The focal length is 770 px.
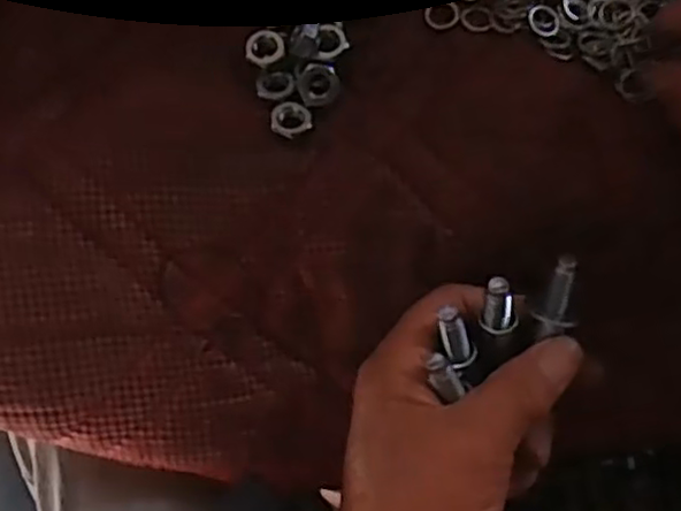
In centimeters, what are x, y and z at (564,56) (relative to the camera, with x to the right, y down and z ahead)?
(9.2, -8.1, 31.3)

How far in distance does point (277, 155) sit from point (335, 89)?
36mm

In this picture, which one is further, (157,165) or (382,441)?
(157,165)

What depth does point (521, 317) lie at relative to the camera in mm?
268

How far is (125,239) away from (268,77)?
0.282ft

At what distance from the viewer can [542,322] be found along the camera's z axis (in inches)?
10.55

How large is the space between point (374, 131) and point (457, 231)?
5.1 cm

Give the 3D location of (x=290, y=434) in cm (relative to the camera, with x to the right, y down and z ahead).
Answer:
(-2.1, 7.4, 31.6)

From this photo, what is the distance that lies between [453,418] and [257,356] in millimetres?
97

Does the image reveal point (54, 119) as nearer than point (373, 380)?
No

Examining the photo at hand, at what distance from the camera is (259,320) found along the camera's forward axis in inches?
12.08

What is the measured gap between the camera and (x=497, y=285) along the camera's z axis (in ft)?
0.843

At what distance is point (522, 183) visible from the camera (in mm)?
291

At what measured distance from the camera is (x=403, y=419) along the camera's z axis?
0.819 ft

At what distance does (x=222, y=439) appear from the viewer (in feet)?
1.011

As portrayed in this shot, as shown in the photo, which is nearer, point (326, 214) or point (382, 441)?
point (382, 441)

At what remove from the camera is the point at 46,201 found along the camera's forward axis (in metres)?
0.290

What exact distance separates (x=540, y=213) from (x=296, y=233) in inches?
3.70

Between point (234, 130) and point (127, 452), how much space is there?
13.5cm

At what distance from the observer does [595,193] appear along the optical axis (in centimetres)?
29.1

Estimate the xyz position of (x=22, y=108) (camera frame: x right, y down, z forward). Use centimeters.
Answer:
(-12.5, -5.8, 30.0)
